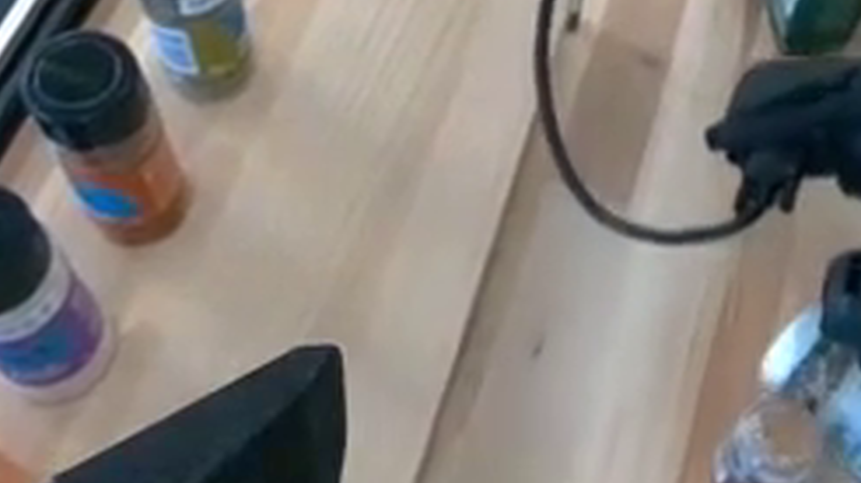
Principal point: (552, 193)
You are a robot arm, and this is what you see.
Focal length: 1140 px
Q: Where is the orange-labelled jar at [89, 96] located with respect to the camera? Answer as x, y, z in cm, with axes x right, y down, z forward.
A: (-17.5, -3.6, 43.0)
